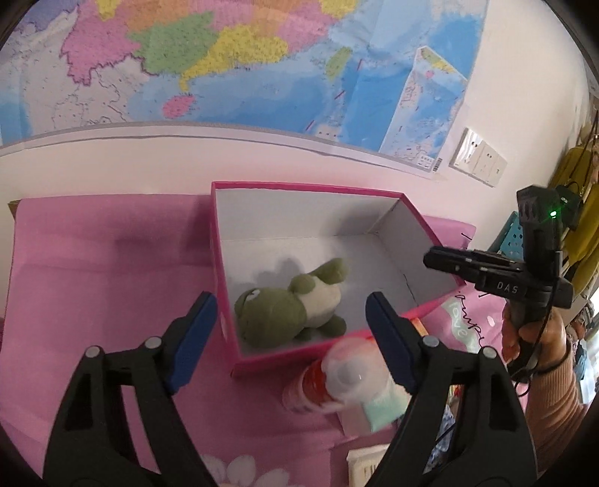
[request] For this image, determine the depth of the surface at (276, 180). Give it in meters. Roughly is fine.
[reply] approx. 0.31 meters
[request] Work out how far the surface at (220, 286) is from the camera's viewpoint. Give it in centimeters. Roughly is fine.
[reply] approx. 16 centimeters
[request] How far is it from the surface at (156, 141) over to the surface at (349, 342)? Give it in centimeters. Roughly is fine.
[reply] approx. 28 centimeters
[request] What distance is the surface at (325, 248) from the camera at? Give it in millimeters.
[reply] approx. 327 millimeters
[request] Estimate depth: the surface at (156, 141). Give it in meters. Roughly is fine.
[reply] approx. 0.22 meters
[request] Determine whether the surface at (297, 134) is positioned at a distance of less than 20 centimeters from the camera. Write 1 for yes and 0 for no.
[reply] 0
